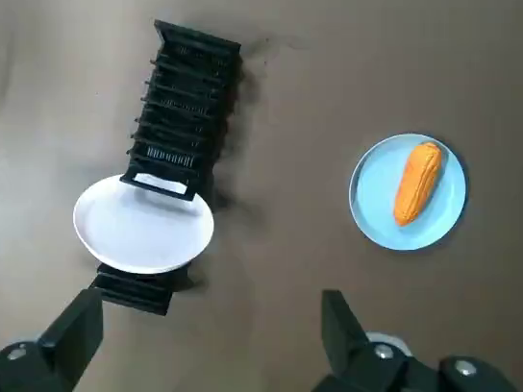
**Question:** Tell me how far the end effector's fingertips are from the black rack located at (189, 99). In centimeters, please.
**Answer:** 42.3 centimeters

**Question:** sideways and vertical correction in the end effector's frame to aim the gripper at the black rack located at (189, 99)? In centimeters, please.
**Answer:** left: 5.9 centimeters; up: 10.2 centimeters

